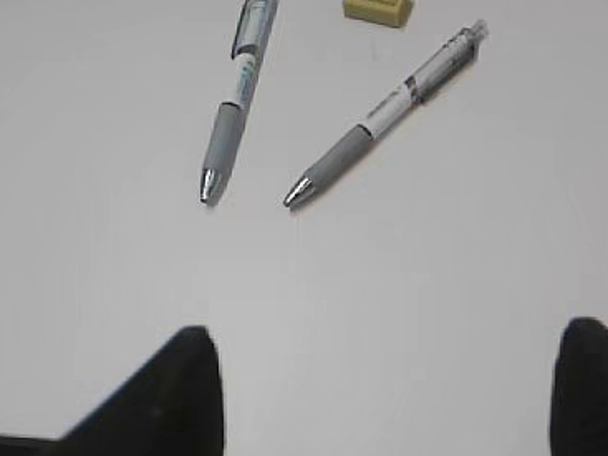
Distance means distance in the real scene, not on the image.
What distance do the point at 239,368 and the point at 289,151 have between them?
11.1 centimetres

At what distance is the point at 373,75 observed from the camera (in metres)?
0.42

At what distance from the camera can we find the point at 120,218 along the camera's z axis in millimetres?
395

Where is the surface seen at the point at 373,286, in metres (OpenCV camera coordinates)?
(0.031, 0.026, 0.358)

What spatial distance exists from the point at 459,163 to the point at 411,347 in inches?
3.79

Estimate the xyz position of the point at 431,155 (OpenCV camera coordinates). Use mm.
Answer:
(62, -35, 389)

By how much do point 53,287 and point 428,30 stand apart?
225mm

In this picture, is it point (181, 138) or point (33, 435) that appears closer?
point (33, 435)

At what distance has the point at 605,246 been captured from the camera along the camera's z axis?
35.1 centimetres

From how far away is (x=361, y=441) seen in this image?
1.069 feet

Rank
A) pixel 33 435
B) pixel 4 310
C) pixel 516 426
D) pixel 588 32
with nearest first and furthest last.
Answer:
pixel 516 426 < pixel 33 435 < pixel 4 310 < pixel 588 32

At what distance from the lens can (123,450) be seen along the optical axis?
0.09 m

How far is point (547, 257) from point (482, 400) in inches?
2.84

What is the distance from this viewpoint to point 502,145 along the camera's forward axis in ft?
1.26

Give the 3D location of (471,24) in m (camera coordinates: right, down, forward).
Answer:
(0.089, -0.109, 0.427)

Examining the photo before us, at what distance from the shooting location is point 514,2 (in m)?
0.43

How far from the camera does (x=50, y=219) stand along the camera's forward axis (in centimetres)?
40.1

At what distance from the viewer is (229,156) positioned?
0.40m

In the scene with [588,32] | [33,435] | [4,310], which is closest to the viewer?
[33,435]

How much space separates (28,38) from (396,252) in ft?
0.79

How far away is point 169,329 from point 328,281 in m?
0.07

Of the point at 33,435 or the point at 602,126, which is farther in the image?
the point at 602,126

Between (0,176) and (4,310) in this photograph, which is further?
(0,176)
